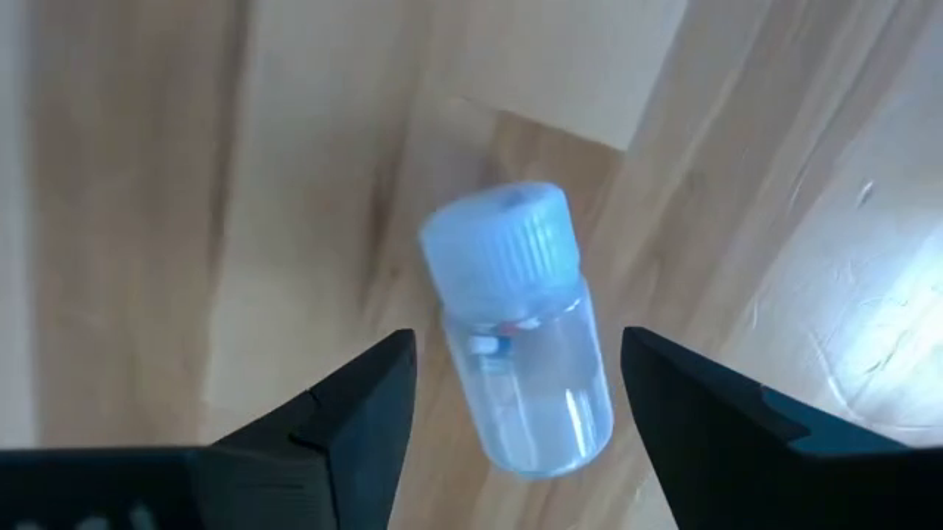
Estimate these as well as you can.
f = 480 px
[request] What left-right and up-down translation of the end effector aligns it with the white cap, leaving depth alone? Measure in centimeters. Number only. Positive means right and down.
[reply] -0.7, -2.7
